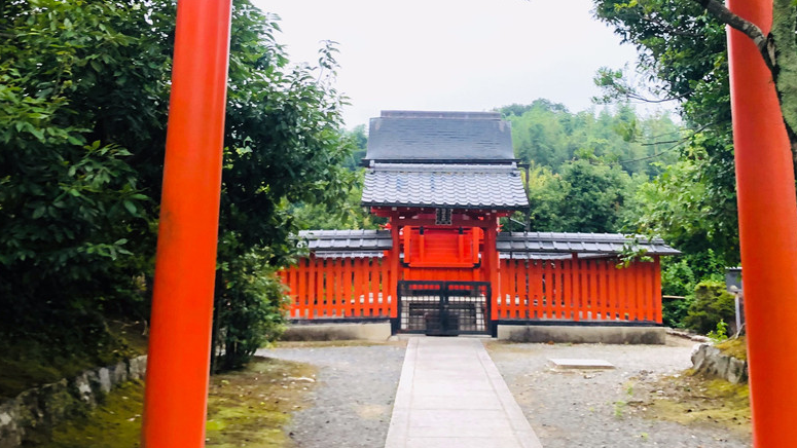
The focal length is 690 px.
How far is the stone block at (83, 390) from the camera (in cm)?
527.0
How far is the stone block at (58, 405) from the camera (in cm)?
485.2
